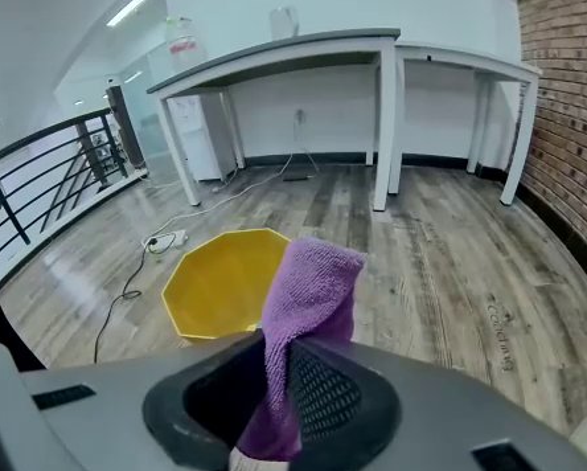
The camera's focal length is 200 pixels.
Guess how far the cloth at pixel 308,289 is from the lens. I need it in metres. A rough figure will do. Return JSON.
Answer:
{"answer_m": 0.1}
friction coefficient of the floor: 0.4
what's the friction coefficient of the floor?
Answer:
0.4
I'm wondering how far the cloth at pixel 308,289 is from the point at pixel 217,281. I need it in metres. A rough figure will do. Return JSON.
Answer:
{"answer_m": 0.3}
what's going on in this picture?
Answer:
a gripper has a purple cloth in its jaws near a yellow container on a wood-look floor, with white-legged tables, a railing and a brick wall around the room.
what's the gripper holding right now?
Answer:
a purple cloth
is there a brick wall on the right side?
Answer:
yes, there is
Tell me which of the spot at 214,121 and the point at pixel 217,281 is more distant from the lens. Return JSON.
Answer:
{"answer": "spot at 214,121"}
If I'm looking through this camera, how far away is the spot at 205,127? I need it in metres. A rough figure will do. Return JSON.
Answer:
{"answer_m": 1.3}
